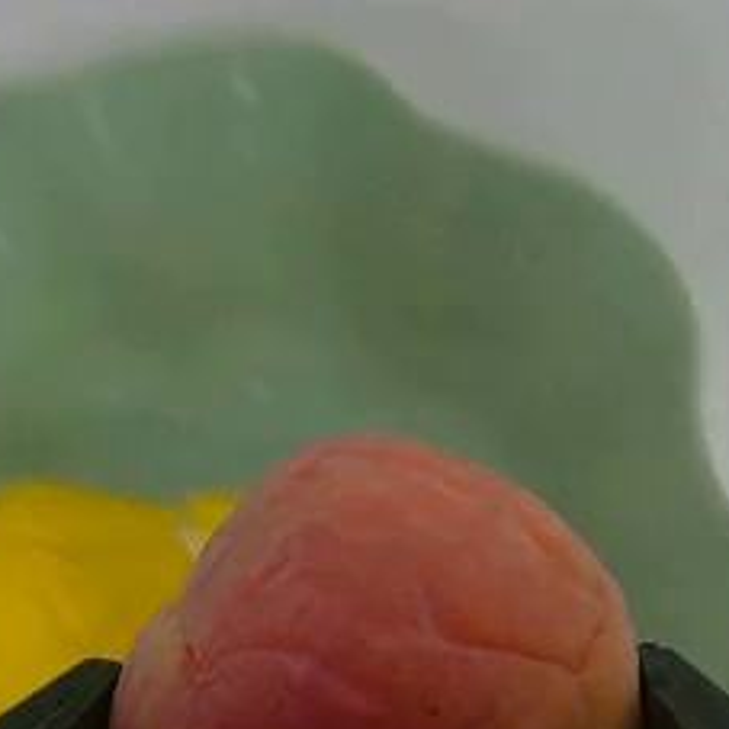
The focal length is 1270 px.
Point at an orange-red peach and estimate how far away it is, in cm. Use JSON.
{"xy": [377, 711], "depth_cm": 11.6}
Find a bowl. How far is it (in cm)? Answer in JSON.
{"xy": [354, 223], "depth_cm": 25.4}
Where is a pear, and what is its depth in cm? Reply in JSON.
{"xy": [33, 582], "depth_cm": 23.8}
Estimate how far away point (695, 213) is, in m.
0.277
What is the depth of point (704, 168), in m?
0.278
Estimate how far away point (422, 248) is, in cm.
25.1
